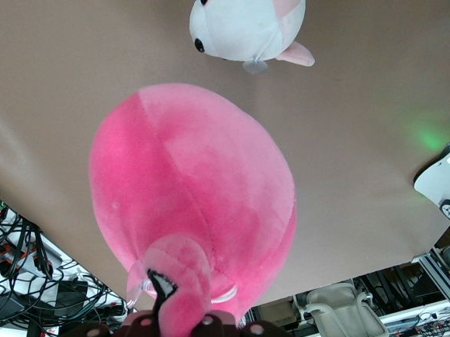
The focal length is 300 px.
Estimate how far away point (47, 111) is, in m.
0.468
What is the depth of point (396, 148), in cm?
69.6
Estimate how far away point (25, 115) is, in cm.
46.6
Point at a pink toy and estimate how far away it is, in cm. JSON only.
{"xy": [193, 194], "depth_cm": 15.7}
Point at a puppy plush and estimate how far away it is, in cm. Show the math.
Position in the image: (244, 26)
Edges: (192, 37), (295, 37)
Span in pixels = 295 - 192 = 103 px
Actual span ≈ 10.1 cm
Distance from the camera = focal length × actual span / span in pixels = 300 × 10.1 / 103 = 29.4 cm
